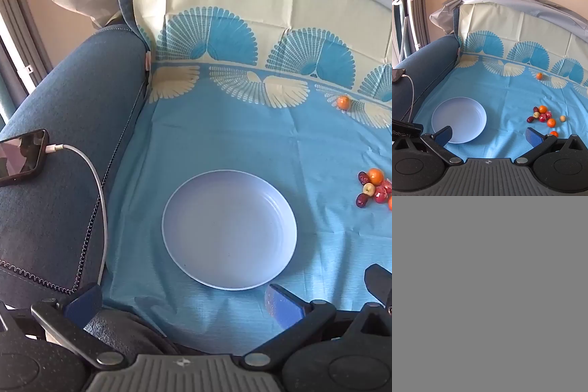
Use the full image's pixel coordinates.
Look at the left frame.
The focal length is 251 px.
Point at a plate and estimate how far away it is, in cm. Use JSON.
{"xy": [229, 232], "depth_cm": 37.2}
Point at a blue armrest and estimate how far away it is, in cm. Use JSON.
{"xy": [57, 138], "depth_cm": 29.4}
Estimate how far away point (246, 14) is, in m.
0.442
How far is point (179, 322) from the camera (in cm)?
31.3
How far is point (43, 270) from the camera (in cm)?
24.3
